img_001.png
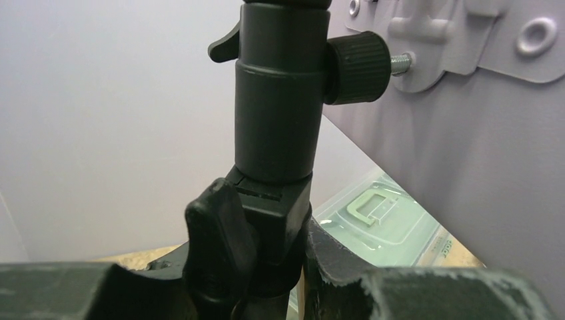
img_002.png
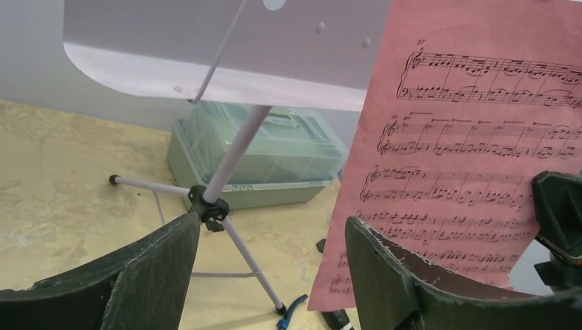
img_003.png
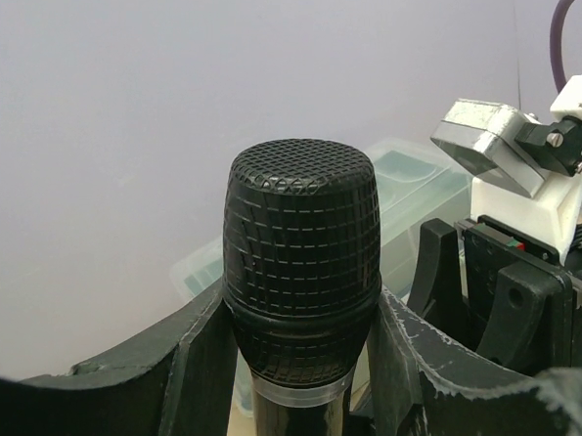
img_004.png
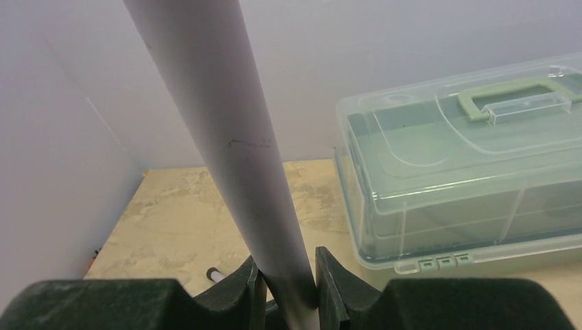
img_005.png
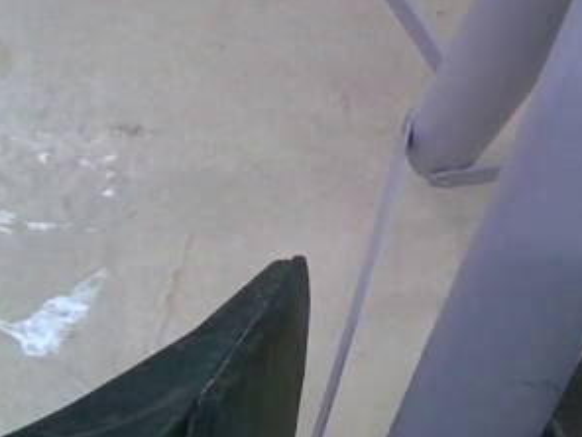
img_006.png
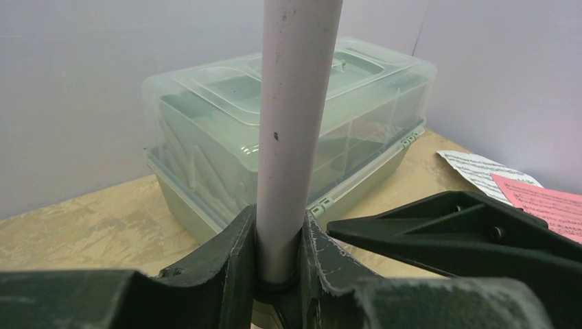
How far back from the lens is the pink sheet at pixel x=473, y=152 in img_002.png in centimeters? Approx. 23.0 cm.
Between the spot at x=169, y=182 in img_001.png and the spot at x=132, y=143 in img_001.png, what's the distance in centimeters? Approx. 11.5 cm.
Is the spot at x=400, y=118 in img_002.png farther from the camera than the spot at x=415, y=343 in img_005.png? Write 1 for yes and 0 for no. 0
